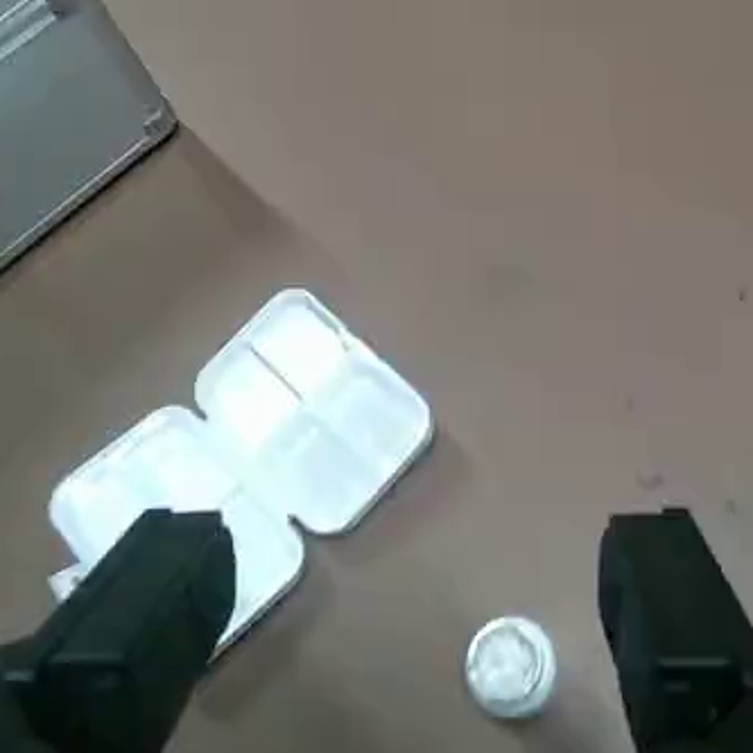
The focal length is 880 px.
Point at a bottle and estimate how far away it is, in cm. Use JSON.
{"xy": [507, 663], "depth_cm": 31.3}
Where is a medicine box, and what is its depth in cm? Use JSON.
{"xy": [247, 462], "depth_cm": 40.1}
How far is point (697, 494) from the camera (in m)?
0.378
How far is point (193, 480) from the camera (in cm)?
40.0
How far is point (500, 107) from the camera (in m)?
0.506
